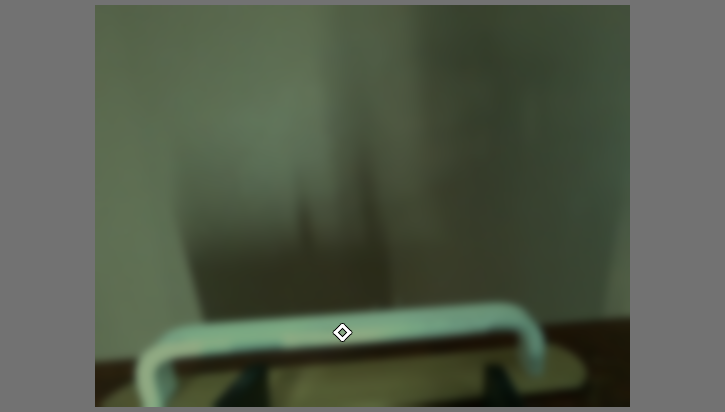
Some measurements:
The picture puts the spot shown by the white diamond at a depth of 15 cm.
